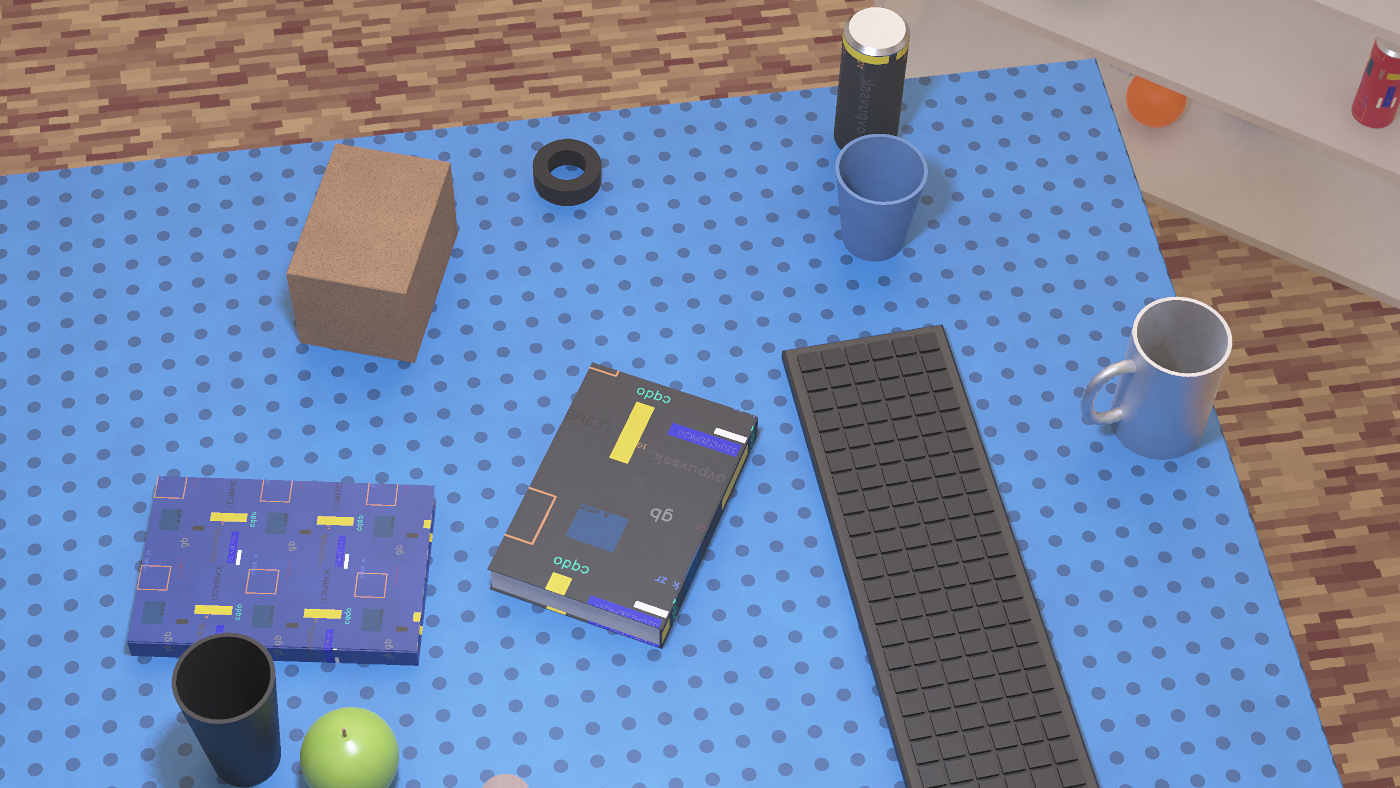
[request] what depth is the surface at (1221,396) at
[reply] I'd estimate 3.04 meters.
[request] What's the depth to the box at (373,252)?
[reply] I'd say 1.85 meters.
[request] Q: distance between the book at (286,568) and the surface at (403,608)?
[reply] 0.09 meters
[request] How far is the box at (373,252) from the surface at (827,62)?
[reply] Close to 1.60 meters.
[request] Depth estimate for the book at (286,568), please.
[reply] That's 1.77 meters.
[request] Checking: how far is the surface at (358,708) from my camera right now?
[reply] Roughly 1.67 meters.
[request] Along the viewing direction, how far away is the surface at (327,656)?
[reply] Estimated at 1.74 meters.
